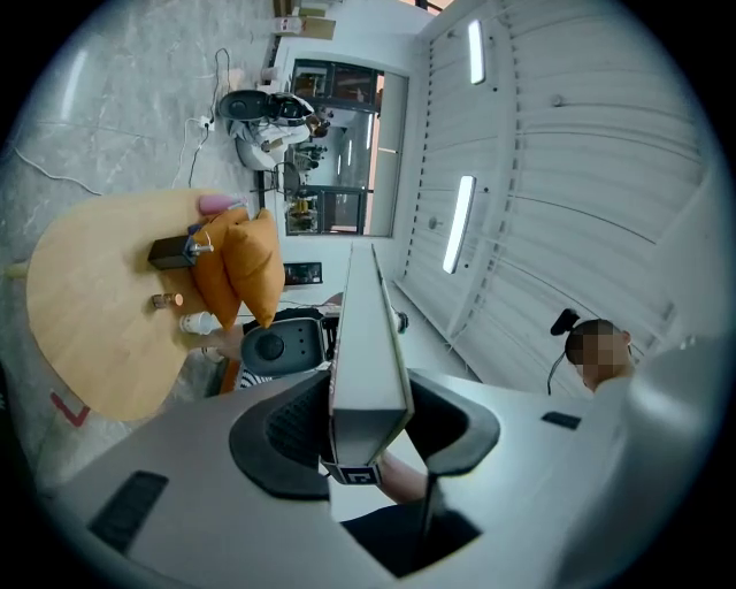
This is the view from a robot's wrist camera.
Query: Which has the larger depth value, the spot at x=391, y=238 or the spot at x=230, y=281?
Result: spot at x=391, y=238
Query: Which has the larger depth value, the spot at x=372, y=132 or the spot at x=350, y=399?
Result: spot at x=372, y=132
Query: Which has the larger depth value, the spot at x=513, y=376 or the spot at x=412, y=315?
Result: spot at x=412, y=315
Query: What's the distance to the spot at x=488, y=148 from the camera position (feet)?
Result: 5.5
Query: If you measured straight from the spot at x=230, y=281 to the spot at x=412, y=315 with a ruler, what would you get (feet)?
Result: 9.4
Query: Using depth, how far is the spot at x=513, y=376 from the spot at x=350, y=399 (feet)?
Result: 8.3
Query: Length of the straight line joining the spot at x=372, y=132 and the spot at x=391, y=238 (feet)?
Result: 7.5
